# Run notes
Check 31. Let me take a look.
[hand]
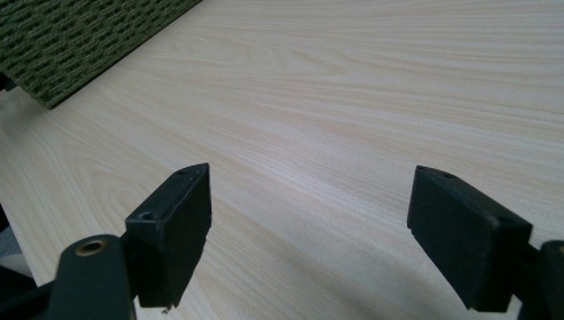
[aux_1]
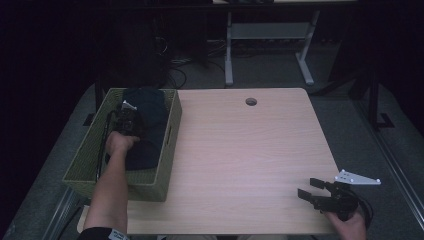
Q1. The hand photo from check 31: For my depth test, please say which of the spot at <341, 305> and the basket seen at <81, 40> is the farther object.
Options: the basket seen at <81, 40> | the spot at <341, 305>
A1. the basket seen at <81, 40>

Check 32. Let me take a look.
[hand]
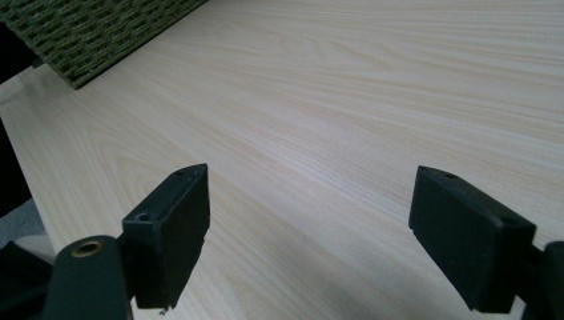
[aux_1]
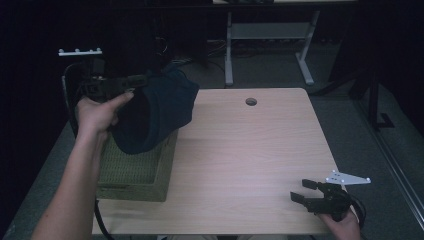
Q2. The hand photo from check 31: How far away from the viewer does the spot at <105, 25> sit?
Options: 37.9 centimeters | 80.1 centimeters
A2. 37.9 centimeters

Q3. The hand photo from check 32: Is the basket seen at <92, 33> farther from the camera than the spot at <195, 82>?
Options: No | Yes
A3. Yes

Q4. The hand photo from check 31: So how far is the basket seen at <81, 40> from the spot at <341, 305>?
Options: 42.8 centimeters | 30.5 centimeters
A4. 42.8 centimeters

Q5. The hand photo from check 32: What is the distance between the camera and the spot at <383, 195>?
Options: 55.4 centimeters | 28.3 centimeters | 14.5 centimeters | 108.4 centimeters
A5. 14.5 centimeters

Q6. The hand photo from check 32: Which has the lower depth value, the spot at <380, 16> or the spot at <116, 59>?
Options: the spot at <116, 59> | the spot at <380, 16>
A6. the spot at <380, 16>

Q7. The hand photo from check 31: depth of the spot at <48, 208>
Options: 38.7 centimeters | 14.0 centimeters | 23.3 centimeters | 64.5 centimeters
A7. 23.3 centimeters

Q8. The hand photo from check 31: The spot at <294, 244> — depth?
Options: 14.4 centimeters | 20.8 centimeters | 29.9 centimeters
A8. 14.4 centimeters

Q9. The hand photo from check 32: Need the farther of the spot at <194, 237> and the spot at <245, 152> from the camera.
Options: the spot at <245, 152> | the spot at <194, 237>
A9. the spot at <245, 152>

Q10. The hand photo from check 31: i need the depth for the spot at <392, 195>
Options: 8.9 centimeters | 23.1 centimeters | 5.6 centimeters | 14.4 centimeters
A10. 14.4 centimeters

